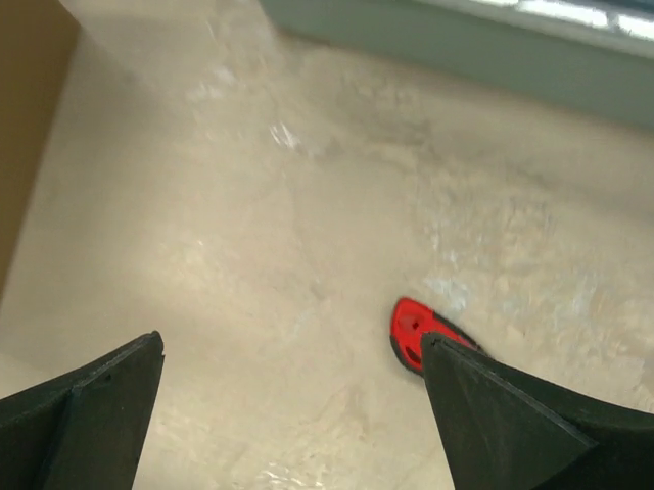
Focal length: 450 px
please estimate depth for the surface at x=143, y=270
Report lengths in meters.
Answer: 0.320
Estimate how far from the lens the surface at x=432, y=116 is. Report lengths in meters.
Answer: 0.318
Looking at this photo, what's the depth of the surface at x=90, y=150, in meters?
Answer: 0.339
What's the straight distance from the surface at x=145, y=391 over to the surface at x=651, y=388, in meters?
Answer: 0.296
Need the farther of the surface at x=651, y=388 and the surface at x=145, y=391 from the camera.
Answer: surface at x=651, y=388
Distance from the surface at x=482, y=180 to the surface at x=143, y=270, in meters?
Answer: 0.249
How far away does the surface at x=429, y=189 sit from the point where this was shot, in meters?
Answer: 0.310
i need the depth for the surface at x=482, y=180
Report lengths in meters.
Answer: 0.308
